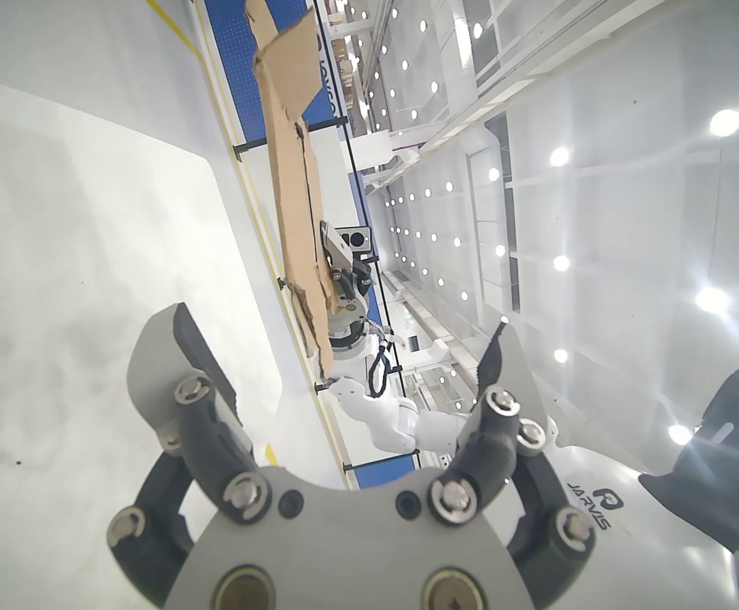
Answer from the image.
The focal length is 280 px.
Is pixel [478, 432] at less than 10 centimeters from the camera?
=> yes
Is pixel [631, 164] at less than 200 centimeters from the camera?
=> no
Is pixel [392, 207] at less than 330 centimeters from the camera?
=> no
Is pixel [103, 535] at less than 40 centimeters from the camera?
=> yes
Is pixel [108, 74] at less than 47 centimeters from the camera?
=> no
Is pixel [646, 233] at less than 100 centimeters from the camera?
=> no
